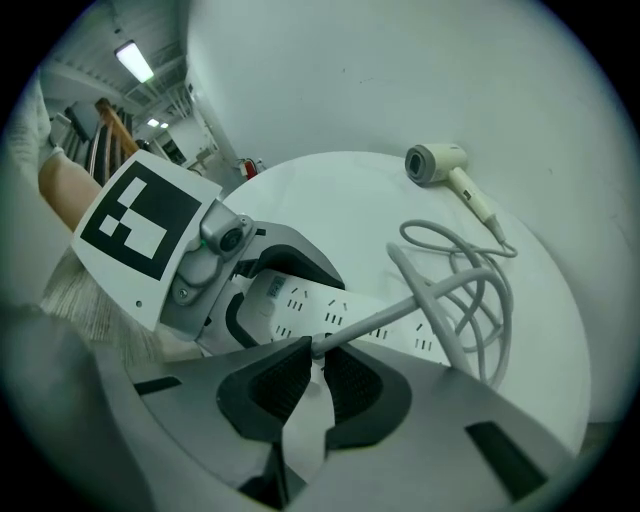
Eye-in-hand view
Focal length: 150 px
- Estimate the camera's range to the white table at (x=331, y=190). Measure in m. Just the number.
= 0.281
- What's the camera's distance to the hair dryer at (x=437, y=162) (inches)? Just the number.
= 7.6
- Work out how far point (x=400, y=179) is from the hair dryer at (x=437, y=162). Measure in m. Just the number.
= 0.080
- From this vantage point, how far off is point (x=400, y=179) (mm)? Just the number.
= 263
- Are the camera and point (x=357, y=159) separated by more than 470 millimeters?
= No
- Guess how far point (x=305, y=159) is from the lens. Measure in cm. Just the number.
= 37.6
